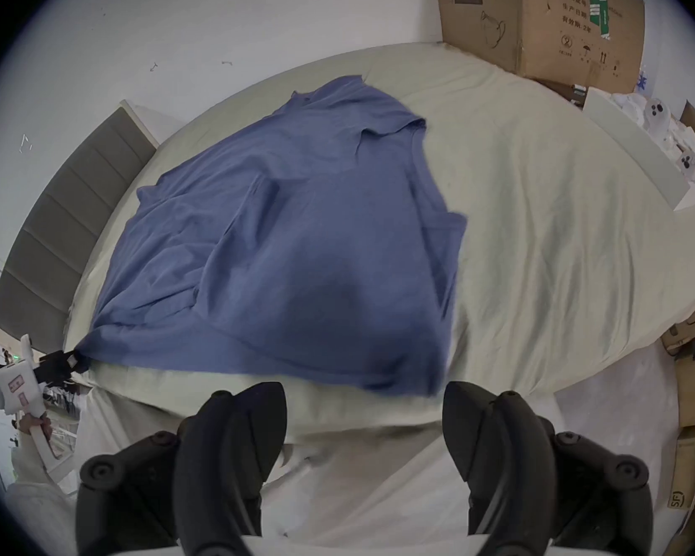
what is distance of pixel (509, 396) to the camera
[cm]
6.5
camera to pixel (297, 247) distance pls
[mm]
205
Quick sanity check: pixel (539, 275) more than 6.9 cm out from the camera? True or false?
true
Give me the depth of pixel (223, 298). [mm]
207
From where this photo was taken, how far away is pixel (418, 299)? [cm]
16.0
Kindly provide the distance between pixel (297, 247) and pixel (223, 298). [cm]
8.6
